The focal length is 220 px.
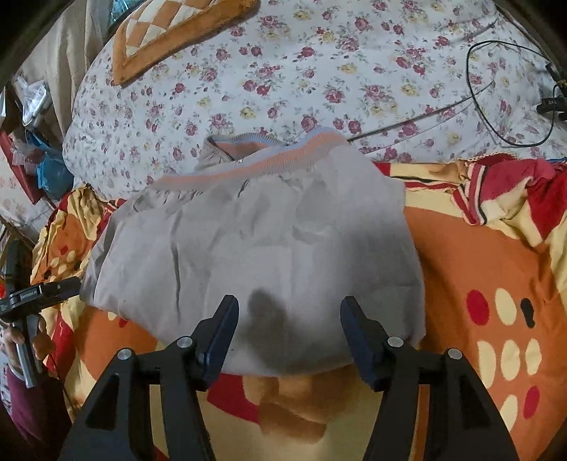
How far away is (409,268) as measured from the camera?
129mm

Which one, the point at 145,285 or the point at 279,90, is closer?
the point at 145,285

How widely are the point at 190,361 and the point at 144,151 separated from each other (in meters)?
0.49

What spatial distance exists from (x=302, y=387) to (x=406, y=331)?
3.32 inches

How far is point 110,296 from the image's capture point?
170 millimetres

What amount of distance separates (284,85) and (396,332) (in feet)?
1.15

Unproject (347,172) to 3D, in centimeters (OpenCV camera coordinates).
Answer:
(6.0, -7.0, 20.4)

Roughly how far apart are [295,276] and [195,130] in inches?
13.63

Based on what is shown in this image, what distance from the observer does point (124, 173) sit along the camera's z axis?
1.386 ft

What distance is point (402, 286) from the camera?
125mm

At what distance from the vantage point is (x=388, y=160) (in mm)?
291

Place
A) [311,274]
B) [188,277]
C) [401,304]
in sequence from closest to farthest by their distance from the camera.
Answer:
[401,304] → [311,274] → [188,277]

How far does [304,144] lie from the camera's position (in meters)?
0.26

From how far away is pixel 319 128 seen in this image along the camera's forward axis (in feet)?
0.87

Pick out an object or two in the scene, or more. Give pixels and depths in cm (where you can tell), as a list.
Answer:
- checked orange cushion [170,28]
- garment [255,248]: 17.3 cm
- black cable [467,71]

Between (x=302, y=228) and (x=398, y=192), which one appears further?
(x=398, y=192)

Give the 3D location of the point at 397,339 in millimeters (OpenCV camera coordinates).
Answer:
(44, 39, 73)

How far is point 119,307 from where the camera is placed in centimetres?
16.4
